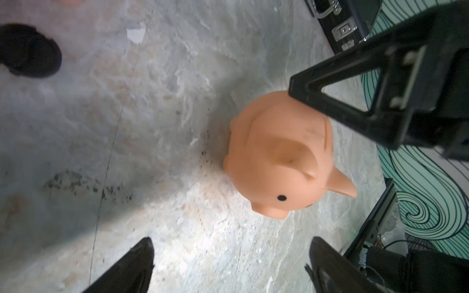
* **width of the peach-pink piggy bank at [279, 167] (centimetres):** 9.6
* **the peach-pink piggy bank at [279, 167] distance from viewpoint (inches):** 5.0
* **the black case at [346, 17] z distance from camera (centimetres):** 33.4
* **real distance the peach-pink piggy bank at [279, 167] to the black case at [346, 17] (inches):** 15.3
